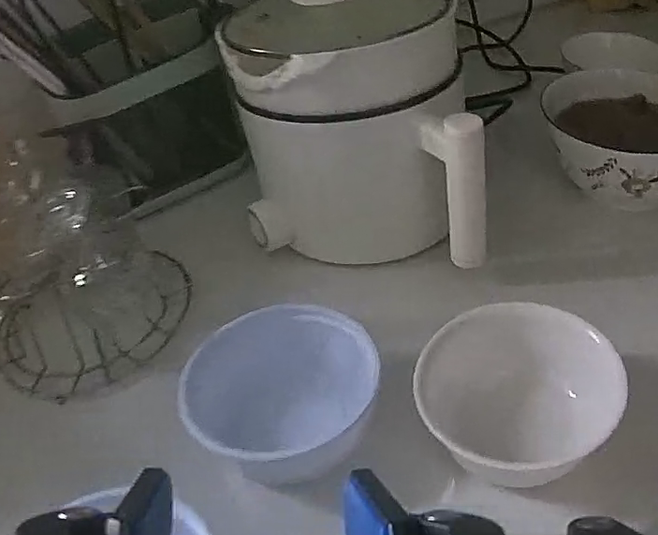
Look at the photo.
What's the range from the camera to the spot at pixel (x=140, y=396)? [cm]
About 45.8 centimetres from the camera.

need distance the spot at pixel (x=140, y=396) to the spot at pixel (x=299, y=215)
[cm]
It's about 17.5 centimetres.

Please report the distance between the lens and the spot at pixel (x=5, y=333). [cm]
The depth is 53.2 centimetres.

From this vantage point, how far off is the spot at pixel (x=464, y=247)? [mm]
The camera is 471 millimetres from the spot at pixel (x=464, y=247).

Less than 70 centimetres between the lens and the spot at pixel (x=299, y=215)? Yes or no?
yes

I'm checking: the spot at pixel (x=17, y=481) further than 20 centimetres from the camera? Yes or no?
yes

